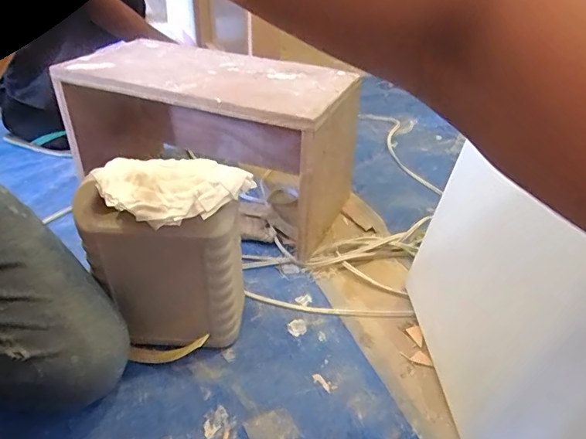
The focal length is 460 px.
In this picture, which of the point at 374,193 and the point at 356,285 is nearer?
the point at 356,285

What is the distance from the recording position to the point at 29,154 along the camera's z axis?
3.363 feet

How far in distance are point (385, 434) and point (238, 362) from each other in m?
0.204

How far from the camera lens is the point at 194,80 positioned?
0.733 meters

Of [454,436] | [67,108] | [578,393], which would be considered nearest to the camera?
[578,393]

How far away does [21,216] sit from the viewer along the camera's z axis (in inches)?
20.26

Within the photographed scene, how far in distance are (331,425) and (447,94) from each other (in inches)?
17.27

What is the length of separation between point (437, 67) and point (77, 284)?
434 millimetres

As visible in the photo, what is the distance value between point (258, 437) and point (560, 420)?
0.320 metres

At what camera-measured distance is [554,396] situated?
0.479 meters

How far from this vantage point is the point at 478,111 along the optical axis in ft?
0.745

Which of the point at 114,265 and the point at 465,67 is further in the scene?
the point at 114,265

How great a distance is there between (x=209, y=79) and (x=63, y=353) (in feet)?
1.490

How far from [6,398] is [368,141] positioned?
2.835 ft

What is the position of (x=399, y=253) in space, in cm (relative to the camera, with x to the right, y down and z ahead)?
(17.9, 5.7, 77.9)

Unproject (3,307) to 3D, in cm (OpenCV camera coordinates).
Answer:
(-28.6, 8.8, 45.8)

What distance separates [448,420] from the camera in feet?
1.812

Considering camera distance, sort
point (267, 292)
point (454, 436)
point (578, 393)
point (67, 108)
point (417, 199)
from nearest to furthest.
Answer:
1. point (578, 393)
2. point (454, 436)
3. point (267, 292)
4. point (67, 108)
5. point (417, 199)

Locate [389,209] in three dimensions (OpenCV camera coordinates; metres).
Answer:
(0.188, -0.020, 0.903)

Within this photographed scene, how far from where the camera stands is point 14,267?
1.552ft

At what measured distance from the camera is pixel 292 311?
682 mm

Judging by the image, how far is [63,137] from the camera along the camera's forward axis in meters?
1.051

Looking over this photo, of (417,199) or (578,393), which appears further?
(417,199)
